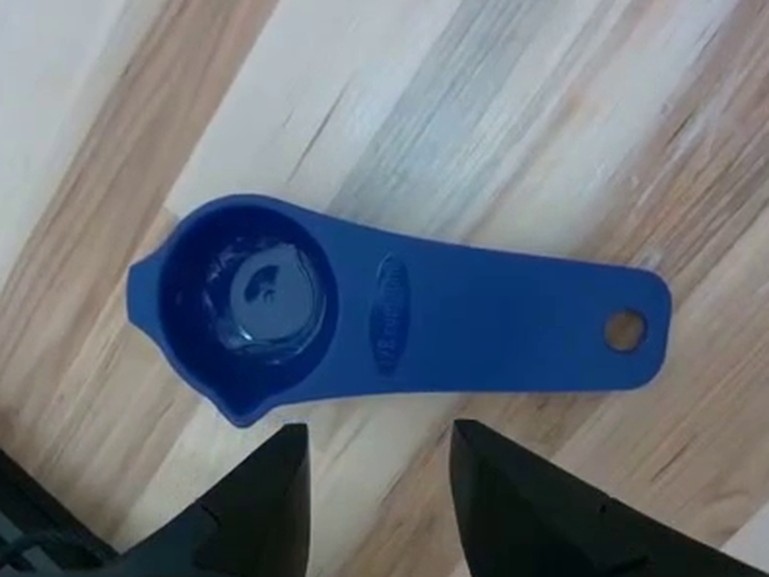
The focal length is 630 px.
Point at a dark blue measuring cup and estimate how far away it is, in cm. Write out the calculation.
Location: (300, 305)
Edges: (133, 320), (645, 271)
Span in the image = √((645 − 133)² + (320 − 271)²) = 514 px
True span ≈ 12.8 cm
Distance = focal length × true span ÷ span in the image = 630 × 12.8 ÷ 514 = 15.7 cm
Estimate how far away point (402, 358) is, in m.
0.150
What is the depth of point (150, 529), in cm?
20.2
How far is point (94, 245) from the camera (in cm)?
19.7
